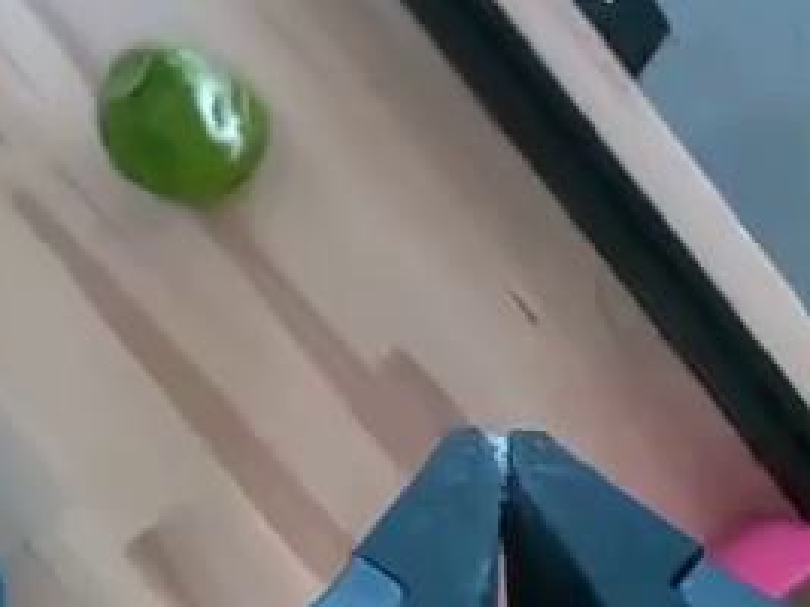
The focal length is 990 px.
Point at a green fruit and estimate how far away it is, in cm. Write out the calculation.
Pixel: (180, 116)
Edges: (104, 82), (254, 167)
Size in the image = sqrt((254 - 104)^2 + (167 - 82)^2) = 172 px
Real size ≈ 4.9 cm
Depth = focal length * real size / size in the image = 990 * 4.9 / 172 = 28.2 cm
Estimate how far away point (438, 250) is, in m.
0.322
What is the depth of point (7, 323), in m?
0.313
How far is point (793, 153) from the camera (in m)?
1.209
